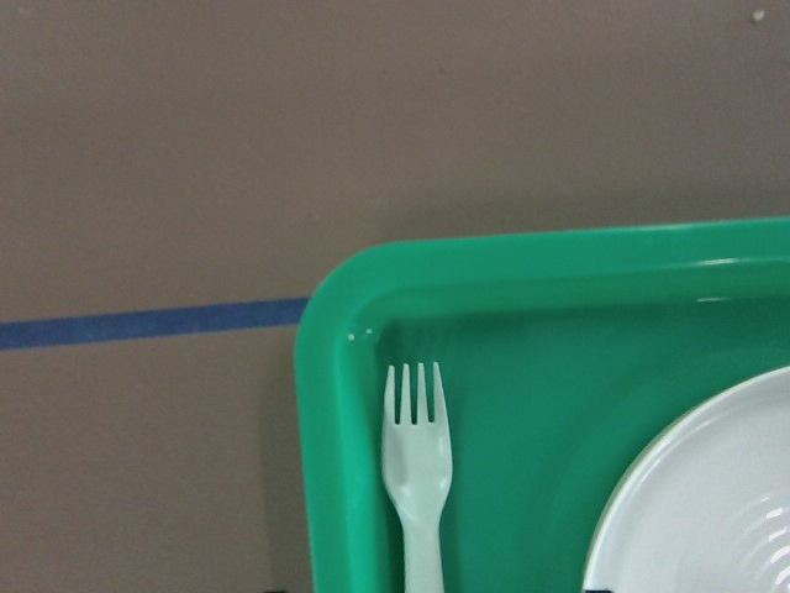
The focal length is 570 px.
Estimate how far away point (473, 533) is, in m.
0.21
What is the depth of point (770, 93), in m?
0.21
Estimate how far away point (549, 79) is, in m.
0.21
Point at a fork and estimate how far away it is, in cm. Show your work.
Position in the image: (415, 447)
Opposite edges: (383, 477), (451, 477)
Span in pixels = 451 - 383 = 68 px
Physical span ~ 2.5 cm
Depth = focal length * physical span / span in pixels = 570 * 2.5 / 68 = 21.0 cm
